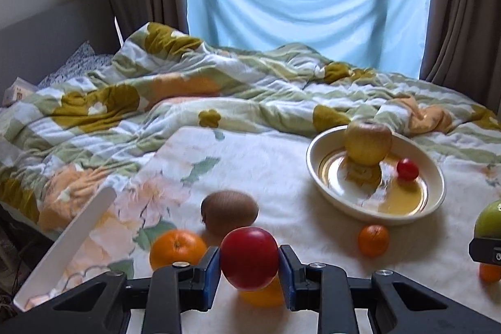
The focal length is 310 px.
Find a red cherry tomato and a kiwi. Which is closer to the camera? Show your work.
Red cherry tomato: pixel (249, 250), depth ≈ 13.4 cm
Kiwi: pixel (226, 211), depth ≈ 32.2 cm
Compare the depths: 13.4 < 32.2
Closer: red cherry tomato
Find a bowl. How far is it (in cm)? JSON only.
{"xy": [424, 194], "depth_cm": 36.8}
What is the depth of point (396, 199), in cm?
36.8
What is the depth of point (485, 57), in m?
1.052
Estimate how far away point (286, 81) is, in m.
1.004
